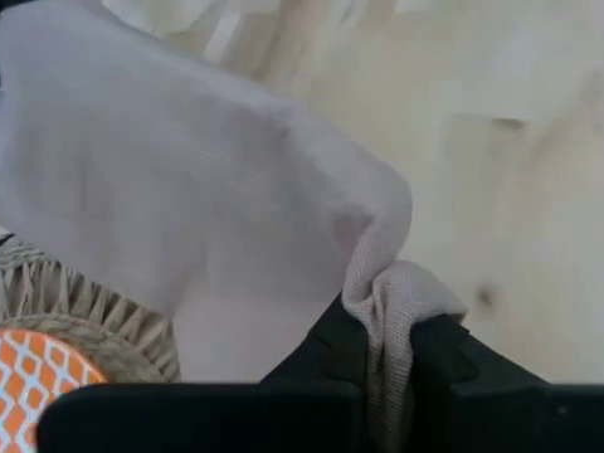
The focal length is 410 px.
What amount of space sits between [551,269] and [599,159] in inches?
2.44

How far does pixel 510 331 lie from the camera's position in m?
0.166

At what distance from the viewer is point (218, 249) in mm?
158

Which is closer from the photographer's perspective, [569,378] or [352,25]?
[569,378]

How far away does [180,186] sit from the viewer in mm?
153

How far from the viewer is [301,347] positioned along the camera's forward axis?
0.068 metres

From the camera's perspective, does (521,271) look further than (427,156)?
No

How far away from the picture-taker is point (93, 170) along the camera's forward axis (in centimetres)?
16.5

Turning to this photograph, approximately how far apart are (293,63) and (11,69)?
0.162 m

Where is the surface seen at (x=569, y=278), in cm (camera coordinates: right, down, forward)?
(11.6, 2.3, 16.7)

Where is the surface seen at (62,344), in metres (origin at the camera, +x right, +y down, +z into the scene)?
(-0.113, 0.056, 0.200)

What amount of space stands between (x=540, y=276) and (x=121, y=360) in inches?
8.17

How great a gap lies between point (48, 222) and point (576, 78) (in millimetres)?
267

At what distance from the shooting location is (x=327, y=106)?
9.70 inches

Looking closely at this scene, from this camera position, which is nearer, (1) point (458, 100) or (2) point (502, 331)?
(2) point (502, 331)

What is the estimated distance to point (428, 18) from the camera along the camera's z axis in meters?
0.251

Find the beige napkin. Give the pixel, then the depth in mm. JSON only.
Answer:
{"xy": [180, 176], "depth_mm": 151}

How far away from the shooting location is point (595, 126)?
189 mm
